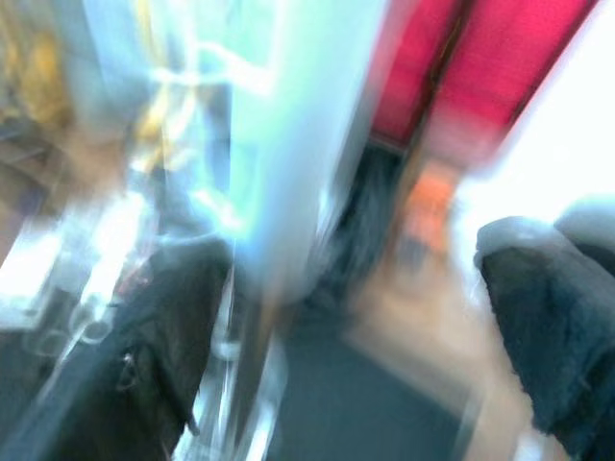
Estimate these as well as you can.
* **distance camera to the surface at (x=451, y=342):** 35.7 in
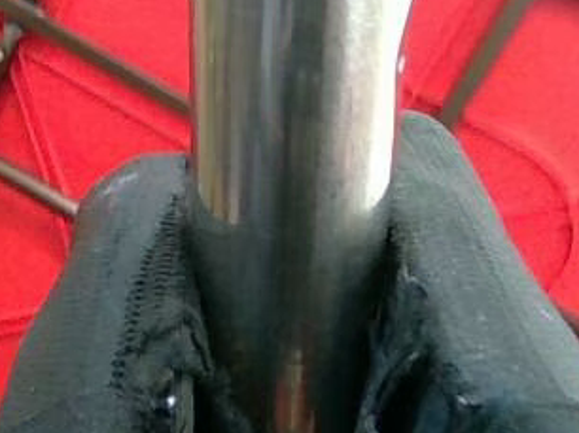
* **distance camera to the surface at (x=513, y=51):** 23.1 in
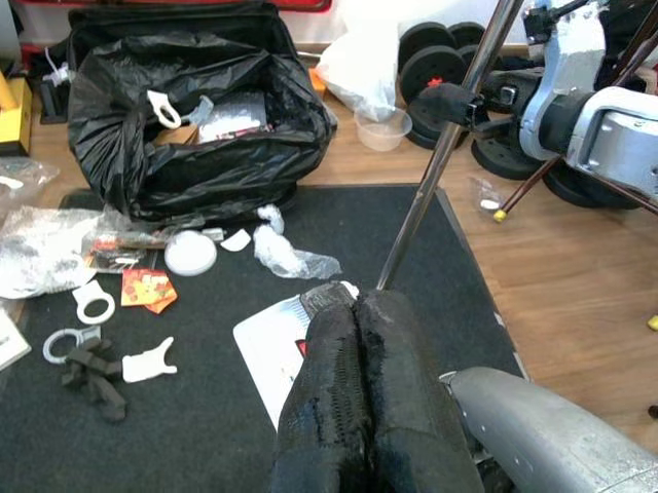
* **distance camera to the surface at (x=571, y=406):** 14.6 in
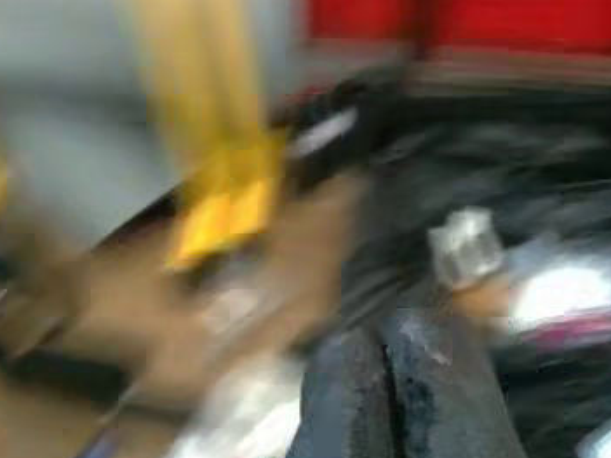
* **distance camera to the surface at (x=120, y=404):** 39.8 in
